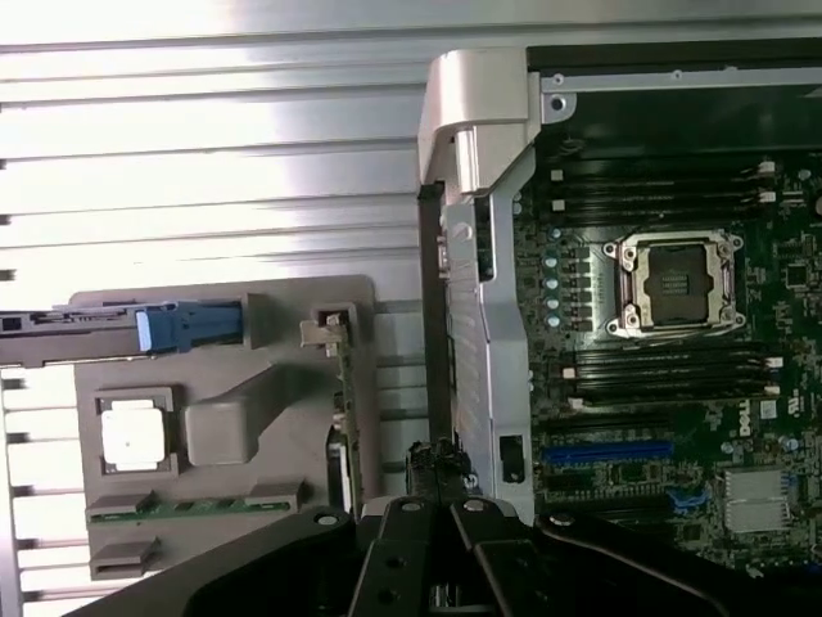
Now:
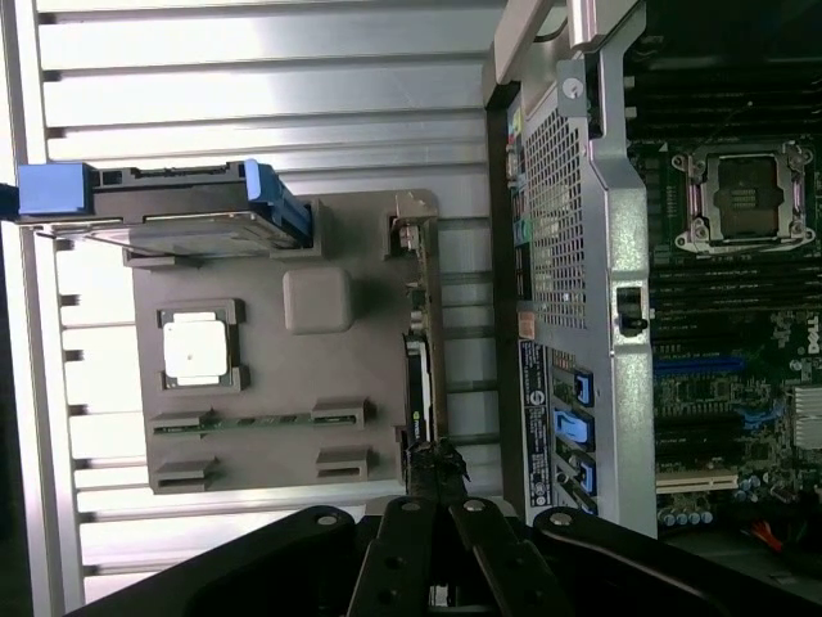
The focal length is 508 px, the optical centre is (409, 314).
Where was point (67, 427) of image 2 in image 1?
[10, 508]
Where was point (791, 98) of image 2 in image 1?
[721, 186]
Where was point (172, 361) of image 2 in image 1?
[111, 448]
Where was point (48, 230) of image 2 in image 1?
out of view
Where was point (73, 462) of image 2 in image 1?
[17, 542]
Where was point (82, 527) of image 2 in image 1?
[26, 606]
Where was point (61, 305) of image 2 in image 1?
[3, 389]
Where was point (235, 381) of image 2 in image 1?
[173, 466]
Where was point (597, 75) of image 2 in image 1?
[488, 217]
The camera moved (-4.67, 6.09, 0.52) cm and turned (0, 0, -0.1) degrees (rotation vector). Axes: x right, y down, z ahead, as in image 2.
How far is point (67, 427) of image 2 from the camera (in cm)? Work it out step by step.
Match in image 1: (10, 508)
Lens distortion: small
Corrected for the turn = (10, 508) rotated by (0, 0, 0.1) degrees = (10, 507)
Disparity in y = 507 - 427 = 80 px
Pixels from centre = 507 - 314 = 193 px
Depth = (focal length * move down - pixels from centre * move ahead) / disparity = (508 * 6.09 - 193 * 0.52) / 80 = (3093.72 - 100.36) / 80 = 2993.36 / 80 = 37.4 cm
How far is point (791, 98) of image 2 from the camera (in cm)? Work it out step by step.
Match in image 1: (721, 186)
Lens distortion: small
Corrected for the turn = (721, 186) rotated by (0, 0, 0.1) degrees = (721, 187)
Disparity in y = 187 - 98 = 89 px
Pixels from centre = 187 - 314 = -127 px
Depth = (focal length * move down - pixels from centre * move ahead) / disparity = (508 * 6.09 - (-127) * 0.52) / 89 = (3093.72 - (-66.04)) / 89 = 3159.76 / 89 = 35.5 cm
